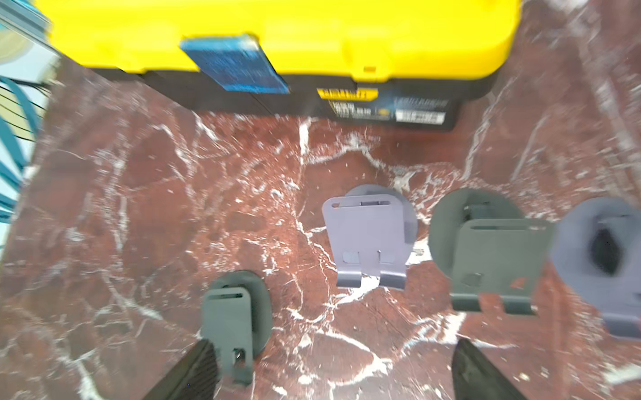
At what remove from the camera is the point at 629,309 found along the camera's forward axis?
0.200 m

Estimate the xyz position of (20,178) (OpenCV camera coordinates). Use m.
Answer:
(-0.525, -0.037, 0.546)

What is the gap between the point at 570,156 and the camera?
0.260 m

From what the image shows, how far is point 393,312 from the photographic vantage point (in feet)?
0.940

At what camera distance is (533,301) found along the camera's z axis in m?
0.253

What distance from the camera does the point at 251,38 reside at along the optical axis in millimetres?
194

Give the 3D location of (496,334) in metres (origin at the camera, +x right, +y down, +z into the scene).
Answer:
(0.150, 0.107, 0.258)

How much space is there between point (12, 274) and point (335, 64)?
21.82 inches

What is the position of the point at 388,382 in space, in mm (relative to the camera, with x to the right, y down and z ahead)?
(62, 153, 278)

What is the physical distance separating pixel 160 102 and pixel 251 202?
209 mm

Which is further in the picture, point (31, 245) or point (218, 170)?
point (31, 245)

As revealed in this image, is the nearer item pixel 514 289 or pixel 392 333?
pixel 514 289

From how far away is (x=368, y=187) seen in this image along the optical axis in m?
0.312

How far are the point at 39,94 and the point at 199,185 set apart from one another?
436 mm

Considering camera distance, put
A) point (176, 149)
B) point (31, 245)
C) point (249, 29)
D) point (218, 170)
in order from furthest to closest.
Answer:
point (31, 245) → point (176, 149) → point (218, 170) → point (249, 29)

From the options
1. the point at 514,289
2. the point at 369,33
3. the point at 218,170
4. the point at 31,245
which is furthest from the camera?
the point at 31,245

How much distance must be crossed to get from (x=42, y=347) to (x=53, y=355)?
0.024m

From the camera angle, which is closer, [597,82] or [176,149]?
[597,82]

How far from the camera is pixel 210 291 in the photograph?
32.7cm

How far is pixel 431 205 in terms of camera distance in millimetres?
291

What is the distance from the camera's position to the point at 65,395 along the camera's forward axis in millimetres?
387

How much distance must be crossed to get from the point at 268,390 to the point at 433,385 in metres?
0.158

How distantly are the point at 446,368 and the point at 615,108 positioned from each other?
26.1cm
